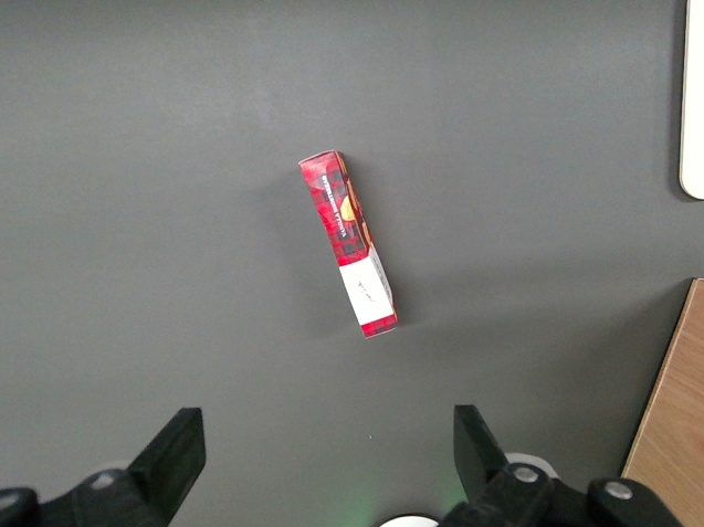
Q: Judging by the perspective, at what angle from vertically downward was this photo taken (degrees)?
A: ~12°
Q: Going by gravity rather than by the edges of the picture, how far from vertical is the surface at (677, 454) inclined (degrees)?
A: ~5°
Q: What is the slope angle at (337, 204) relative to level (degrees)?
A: ~6°
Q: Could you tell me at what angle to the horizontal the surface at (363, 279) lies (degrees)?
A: ~3°
